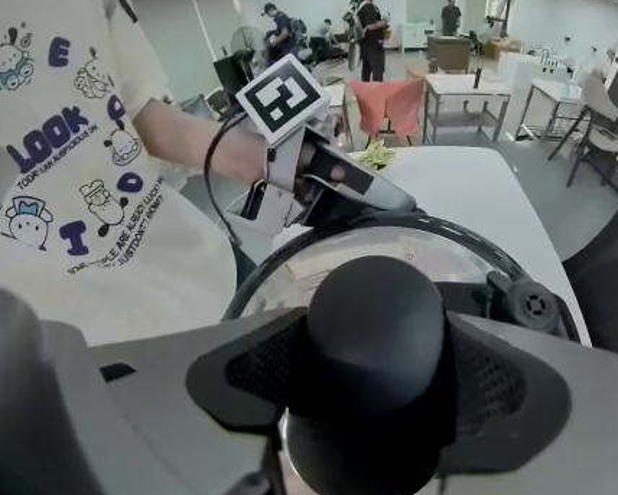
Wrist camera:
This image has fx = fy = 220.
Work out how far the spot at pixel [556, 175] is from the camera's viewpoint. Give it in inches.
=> roughly 38.1 inches
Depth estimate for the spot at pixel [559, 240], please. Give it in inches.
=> roughly 32.1 inches
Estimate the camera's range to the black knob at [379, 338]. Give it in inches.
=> roughly 3.0 inches
